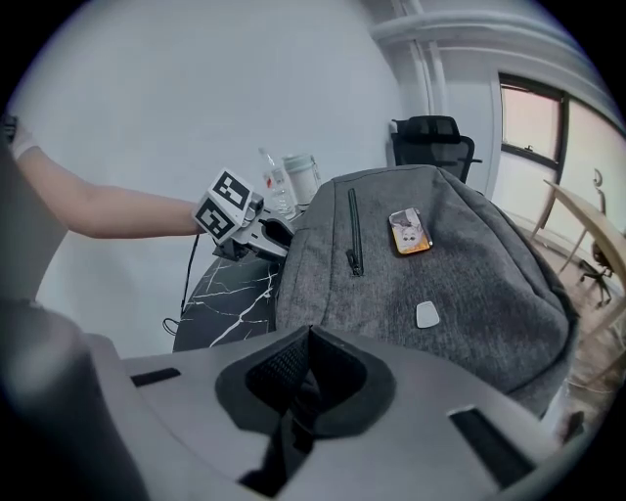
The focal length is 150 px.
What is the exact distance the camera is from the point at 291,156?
1.280ft

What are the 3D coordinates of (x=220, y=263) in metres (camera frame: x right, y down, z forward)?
(-0.256, 0.031, 0.372)

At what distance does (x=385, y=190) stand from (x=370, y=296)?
0.182 meters

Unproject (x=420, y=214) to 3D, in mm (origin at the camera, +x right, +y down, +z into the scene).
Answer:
(150, -53, 175)

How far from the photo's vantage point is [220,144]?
38.9 centimetres

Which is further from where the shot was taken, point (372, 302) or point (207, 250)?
point (207, 250)

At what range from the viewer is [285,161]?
1.275 feet

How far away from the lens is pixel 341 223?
228 mm

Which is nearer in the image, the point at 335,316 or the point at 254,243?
the point at 335,316

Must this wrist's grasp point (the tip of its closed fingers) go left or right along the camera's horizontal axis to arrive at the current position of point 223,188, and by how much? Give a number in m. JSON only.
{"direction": "left", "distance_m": 0.116}

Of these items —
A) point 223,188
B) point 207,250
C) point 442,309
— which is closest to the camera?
point 442,309

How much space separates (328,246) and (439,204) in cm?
17.9

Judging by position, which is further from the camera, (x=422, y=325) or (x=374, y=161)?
(x=374, y=161)

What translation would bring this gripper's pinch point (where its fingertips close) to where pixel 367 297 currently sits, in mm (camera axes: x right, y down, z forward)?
(69, -2, 49)

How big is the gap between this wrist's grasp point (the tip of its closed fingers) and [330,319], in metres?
0.059

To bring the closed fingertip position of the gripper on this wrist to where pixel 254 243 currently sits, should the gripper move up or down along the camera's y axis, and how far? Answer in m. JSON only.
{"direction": "up", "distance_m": 0.067}

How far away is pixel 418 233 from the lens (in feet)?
0.535

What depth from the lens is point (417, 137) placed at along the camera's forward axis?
70.0 cm

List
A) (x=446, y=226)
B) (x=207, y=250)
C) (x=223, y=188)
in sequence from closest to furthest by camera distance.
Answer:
(x=446, y=226) → (x=223, y=188) → (x=207, y=250)

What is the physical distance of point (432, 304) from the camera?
0.343 ft

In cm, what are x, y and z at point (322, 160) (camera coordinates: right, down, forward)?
(5.4, -48.7, 70.7)

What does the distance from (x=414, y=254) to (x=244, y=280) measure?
30.1 cm

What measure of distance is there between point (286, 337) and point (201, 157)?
22.62 inches

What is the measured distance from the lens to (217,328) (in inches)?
8.24

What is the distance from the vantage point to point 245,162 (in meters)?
0.474

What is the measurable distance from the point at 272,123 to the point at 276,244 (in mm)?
573

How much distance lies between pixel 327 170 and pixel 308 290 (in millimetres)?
769
